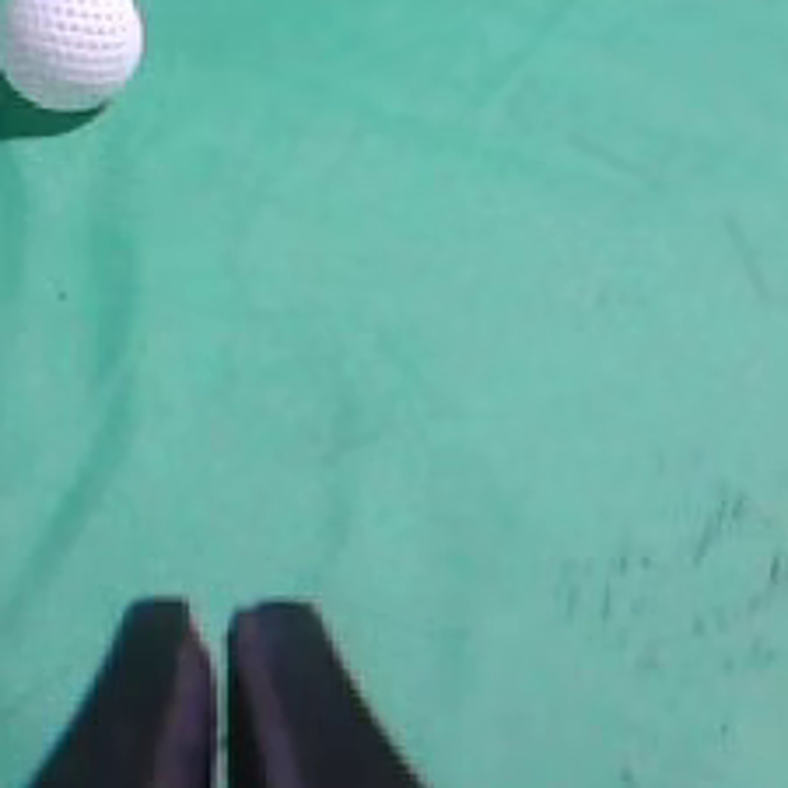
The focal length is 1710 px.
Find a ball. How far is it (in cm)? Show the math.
Pixel: (64, 22)
Endpoints: (1, 36), (141, 36)
Span in the image = 141 - 1 = 140 px
Real span ≈ 3.8 cm
Distance from the camera = focal length × real span / span in the image = 1710 × 3.8 / 140 = 46.4 cm
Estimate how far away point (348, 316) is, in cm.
40.7
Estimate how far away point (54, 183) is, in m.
0.457
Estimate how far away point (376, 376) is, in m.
0.391
